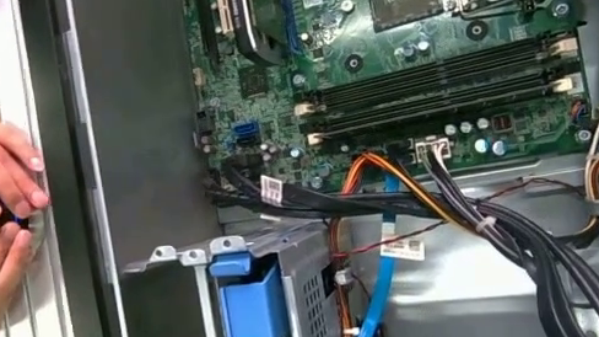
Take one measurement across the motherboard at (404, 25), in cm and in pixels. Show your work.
Actual span ≈ 25.3 cm
Endpoints: (190, 47), (580, 7)
Apparent span = sqrt((580 - 190)^2 + (47 - 7)^2) = 392 px
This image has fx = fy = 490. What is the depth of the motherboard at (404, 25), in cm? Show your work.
Distance = focal length * actual span / apparent span = 490 * 25.3 / 392 = 31.6 cm
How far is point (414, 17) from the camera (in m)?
0.31
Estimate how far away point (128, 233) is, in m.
0.25
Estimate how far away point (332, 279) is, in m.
0.28
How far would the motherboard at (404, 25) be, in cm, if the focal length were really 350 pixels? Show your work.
Distance = focal length * actual span / apparent span = 350 * 25.3 / 392 = 22.6 cm
